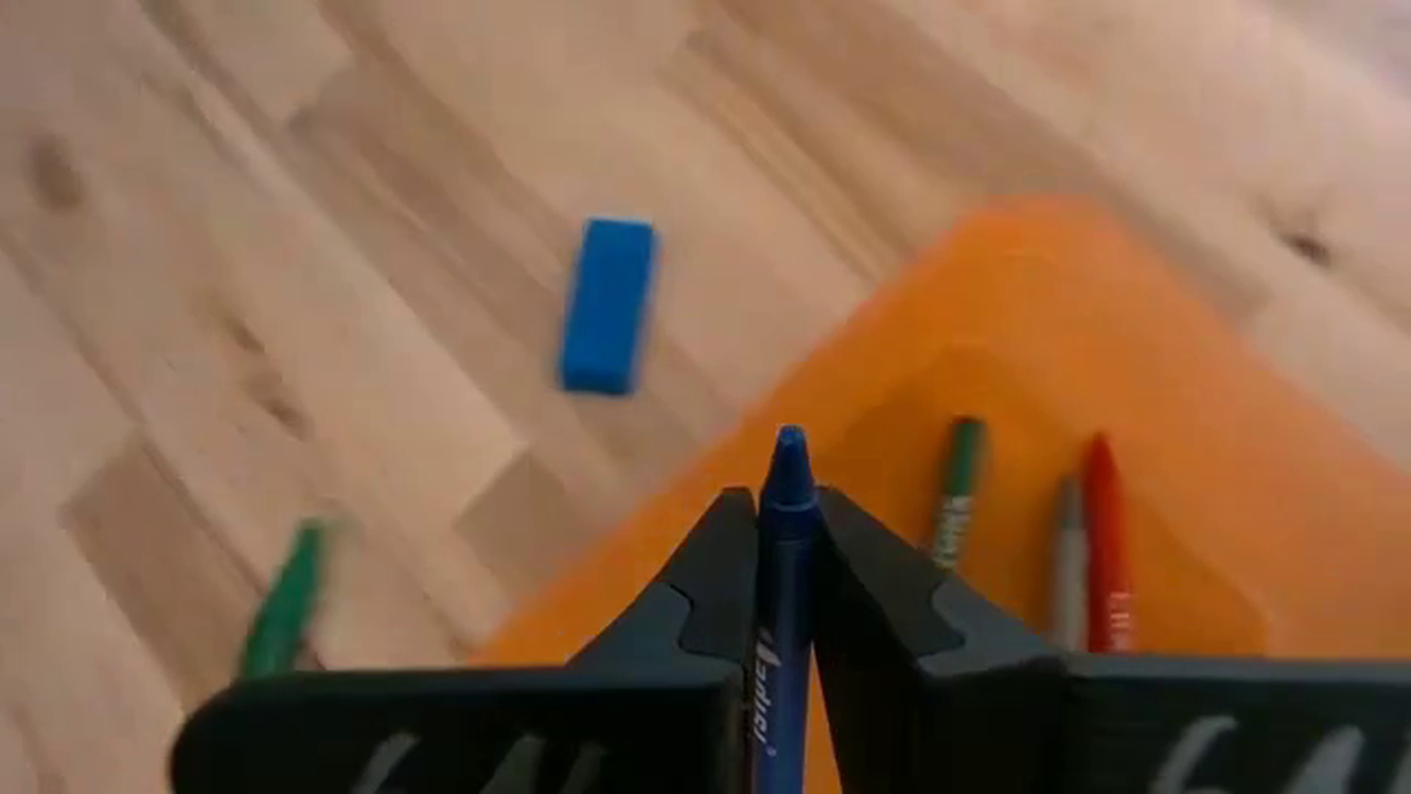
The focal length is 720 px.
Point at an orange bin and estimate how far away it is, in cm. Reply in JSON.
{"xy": [1041, 331], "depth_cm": 18.4}
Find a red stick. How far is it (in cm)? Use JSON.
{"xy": [1110, 565], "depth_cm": 16.6}
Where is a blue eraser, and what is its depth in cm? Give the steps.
Position in the image: (614, 254)
Endpoints: (593, 391), (621, 221)
Size in the image = √((621 − 593)² + (391 − 221)²) = 172 px
Physical size ≈ 4.9 cm
Depth = focal length × physical size / size in the image = 720 × 4.9 / 172 = 20.5 cm
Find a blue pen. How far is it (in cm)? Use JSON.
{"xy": [790, 519], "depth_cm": 8.9}
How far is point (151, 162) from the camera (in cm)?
25.4
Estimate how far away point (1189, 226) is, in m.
0.181
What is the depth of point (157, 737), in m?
0.216
